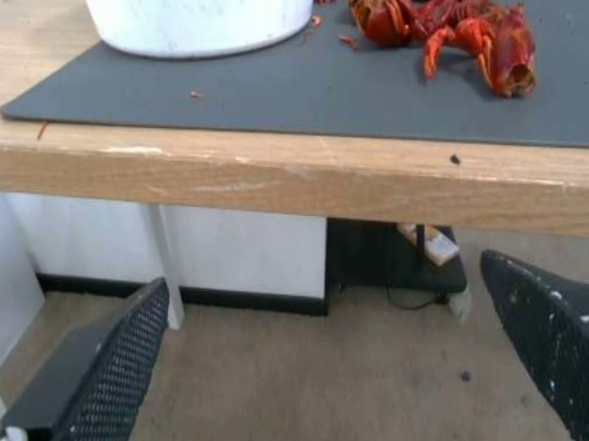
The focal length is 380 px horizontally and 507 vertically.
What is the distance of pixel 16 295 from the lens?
1135 millimetres

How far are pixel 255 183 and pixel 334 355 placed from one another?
939 millimetres

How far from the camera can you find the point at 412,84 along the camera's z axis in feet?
0.782

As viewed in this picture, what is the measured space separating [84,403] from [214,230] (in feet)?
3.389

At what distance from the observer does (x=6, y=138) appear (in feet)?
0.649

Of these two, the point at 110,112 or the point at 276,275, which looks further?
the point at 276,275

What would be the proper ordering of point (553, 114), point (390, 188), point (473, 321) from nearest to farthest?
point (390, 188) < point (553, 114) < point (473, 321)

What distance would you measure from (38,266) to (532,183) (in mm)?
1423

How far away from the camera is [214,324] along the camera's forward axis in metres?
1.147

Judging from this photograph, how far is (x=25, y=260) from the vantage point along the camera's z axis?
116.6 cm

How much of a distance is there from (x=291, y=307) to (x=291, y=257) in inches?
5.29

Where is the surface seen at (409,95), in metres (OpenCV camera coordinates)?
(0.068, -0.055, 0.225)

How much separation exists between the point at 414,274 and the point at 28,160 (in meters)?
1.124

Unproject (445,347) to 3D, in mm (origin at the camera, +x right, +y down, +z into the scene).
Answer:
(435, 276, 1074)

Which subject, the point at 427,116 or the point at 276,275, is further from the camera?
the point at 276,275

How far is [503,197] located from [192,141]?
0.491 ft

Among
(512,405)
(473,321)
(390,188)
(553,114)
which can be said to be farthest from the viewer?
(473,321)

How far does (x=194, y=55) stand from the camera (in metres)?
0.272

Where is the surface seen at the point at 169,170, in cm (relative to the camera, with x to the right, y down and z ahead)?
(-6.2, -1.8, 18.6)

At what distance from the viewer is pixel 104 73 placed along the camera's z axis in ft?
0.850

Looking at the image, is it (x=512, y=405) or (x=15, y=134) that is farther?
(x=512, y=405)

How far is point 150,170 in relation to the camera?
0.188 m

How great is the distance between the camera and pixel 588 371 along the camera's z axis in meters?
0.077
